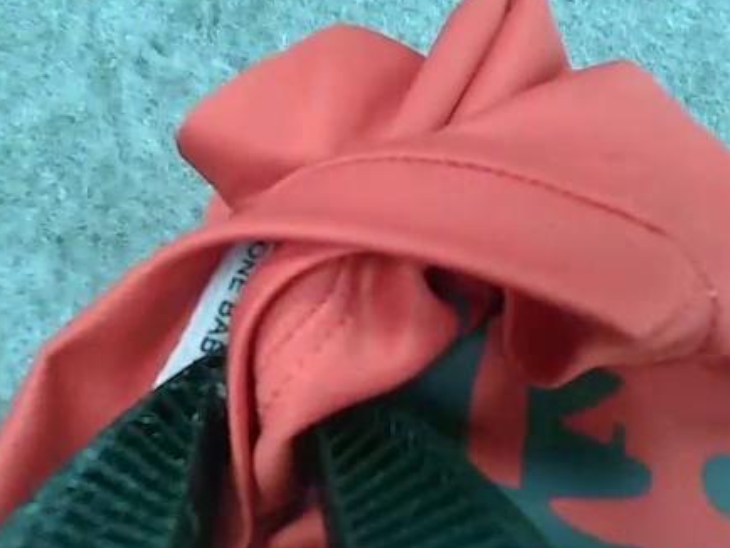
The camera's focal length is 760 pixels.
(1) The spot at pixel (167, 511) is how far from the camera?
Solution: approx. 9 cm
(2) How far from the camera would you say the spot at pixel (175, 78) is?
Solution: approx. 17 cm
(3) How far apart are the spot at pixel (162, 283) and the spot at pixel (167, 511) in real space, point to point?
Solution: approx. 4 cm
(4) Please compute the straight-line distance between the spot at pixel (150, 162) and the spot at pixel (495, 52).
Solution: approx. 8 cm
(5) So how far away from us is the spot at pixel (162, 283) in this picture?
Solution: approx. 12 cm
